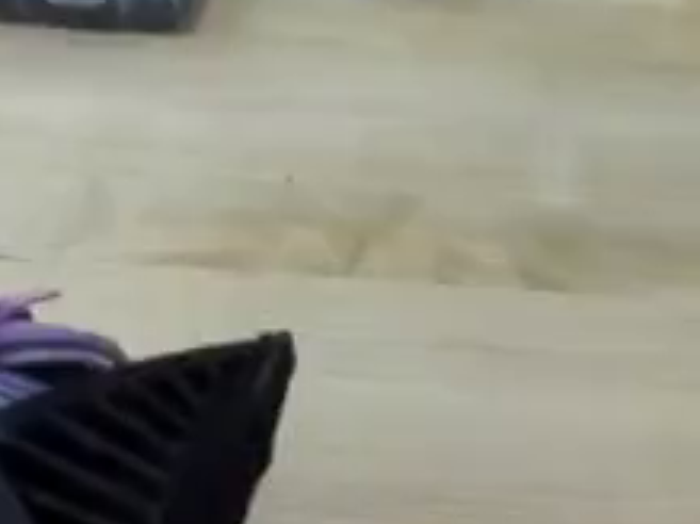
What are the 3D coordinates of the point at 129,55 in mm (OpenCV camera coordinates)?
(-100, -96, 565)

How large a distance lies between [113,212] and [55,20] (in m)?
0.124

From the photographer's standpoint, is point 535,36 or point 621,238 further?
point 535,36

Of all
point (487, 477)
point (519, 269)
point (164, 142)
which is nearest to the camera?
point (487, 477)

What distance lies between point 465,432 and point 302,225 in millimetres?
119

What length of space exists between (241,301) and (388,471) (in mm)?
96

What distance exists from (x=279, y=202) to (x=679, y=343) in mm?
176

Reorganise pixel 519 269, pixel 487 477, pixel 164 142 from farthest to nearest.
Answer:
pixel 164 142, pixel 519 269, pixel 487 477

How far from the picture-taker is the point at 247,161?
0.517 m

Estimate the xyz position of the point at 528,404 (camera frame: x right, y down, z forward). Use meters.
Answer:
(0.066, 0.053, 0.427)

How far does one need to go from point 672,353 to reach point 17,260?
26.2 cm

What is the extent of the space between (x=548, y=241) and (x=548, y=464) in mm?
103

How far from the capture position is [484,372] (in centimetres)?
43.8

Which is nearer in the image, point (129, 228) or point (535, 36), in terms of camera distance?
point (129, 228)

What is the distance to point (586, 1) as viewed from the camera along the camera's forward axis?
567mm

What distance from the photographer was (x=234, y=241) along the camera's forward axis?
0.489 meters

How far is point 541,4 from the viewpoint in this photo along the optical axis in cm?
56.8

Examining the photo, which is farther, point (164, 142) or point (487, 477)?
point (164, 142)

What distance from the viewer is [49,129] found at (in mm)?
538

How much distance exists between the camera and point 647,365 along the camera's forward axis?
43.2 centimetres

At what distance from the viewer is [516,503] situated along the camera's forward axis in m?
0.404

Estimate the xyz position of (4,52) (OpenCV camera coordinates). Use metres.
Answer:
(-0.156, -0.097, 0.573)

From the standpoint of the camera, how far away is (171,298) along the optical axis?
0.475m
